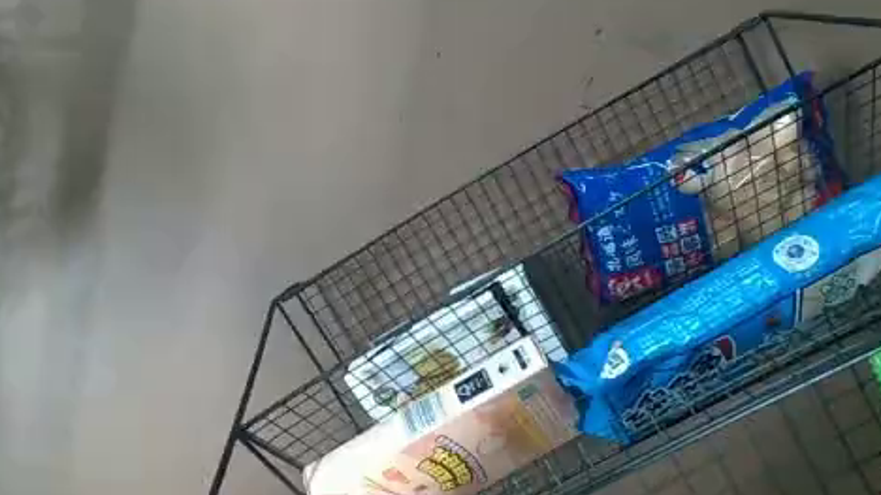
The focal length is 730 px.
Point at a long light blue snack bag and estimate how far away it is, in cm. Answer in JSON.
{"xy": [682, 341], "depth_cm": 38.3}
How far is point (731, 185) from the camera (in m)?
0.513
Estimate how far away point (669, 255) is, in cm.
53.1
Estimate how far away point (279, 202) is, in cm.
58.7
